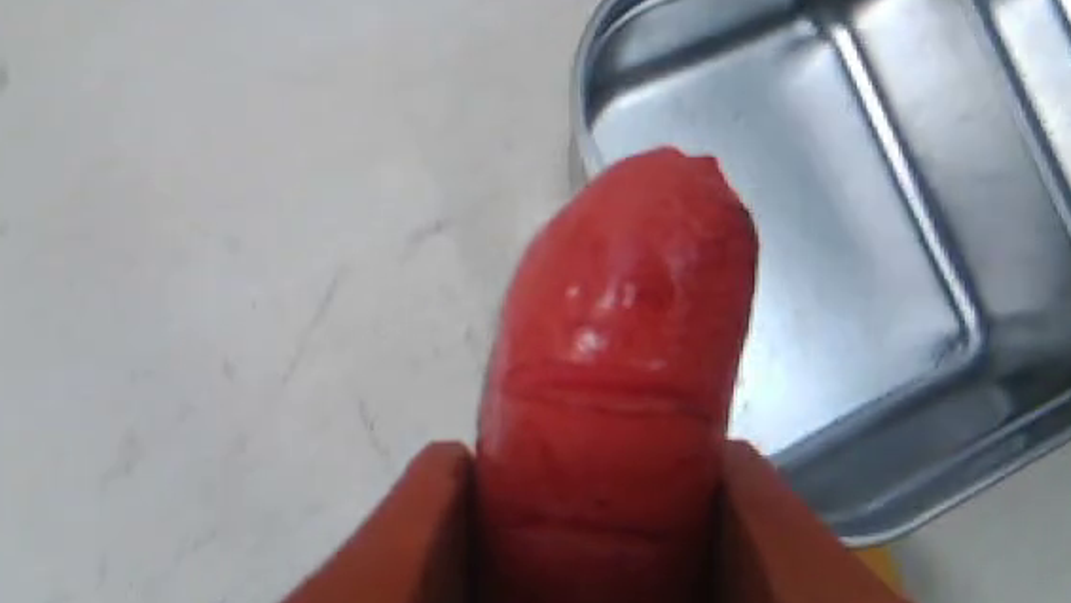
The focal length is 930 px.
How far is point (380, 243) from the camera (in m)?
0.267
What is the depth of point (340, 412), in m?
0.257
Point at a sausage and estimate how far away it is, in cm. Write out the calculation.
Position in the image: (624, 319)
Edge pixels: (478, 445), (718, 468)
Size in pixels = √((718 - 478)² + (468 - 445)²) = 241 px
True size ≈ 2.7 cm
Depth = focal length · true size / size in pixels = 930 · 2.7 / 241 = 10.4 cm
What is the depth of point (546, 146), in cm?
28.2
